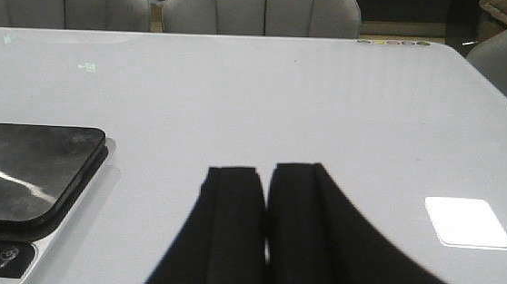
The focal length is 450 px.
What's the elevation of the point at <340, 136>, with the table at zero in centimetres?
Measured up from the table, the point at <340, 136> is at 0.0 cm.
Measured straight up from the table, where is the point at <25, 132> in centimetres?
Relative to the table, the height of the point at <25, 132> is 3.8 cm.
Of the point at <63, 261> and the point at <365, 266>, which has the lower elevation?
The one that's lower is the point at <63, 261>.
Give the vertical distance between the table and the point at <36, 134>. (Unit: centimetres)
Measured up from the table, the point at <36, 134> is at 3.8 cm.
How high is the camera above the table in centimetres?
The camera is 26.6 cm above the table.
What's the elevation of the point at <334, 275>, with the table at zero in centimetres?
Measured up from the table, the point at <334, 275> is at 20.5 cm.
